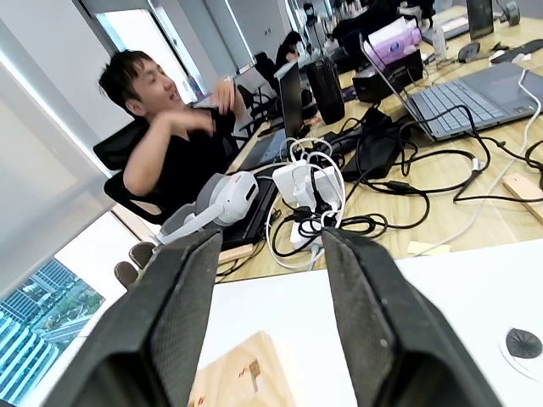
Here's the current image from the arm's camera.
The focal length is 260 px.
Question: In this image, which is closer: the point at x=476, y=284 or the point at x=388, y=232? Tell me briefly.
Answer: The point at x=476, y=284, by the look of it.

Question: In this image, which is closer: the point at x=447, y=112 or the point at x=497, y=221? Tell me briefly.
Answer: The point at x=497, y=221, by the look of it.

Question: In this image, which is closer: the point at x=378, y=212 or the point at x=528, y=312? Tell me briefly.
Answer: The point at x=528, y=312, by the look of it.

